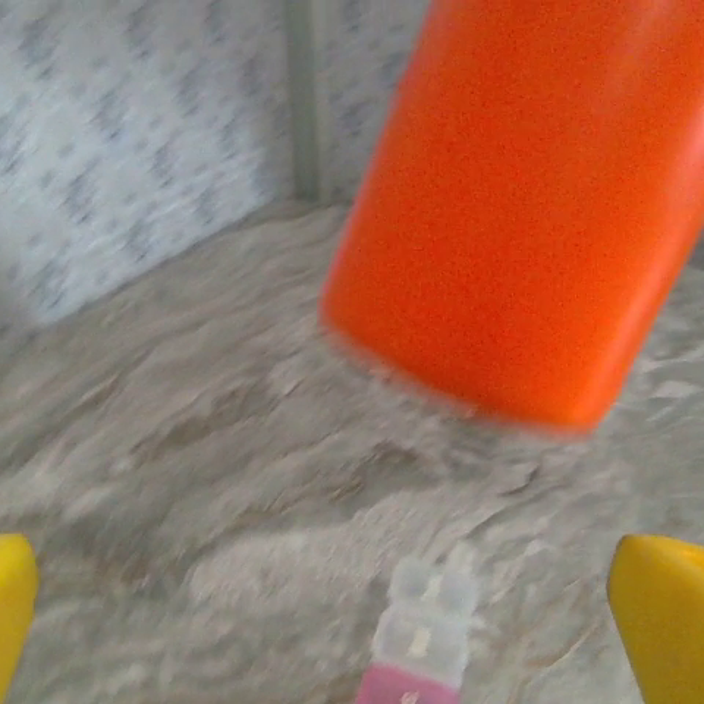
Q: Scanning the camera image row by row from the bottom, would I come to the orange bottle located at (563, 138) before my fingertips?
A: No.
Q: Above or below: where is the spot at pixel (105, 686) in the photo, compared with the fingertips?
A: In the photo, the spot at pixel (105, 686) is below the fingertips.
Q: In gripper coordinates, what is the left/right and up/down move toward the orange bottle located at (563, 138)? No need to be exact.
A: You'd move 3 cm to the right and 6 cm up.
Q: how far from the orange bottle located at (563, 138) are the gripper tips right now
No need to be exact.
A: It measures 7 cm.
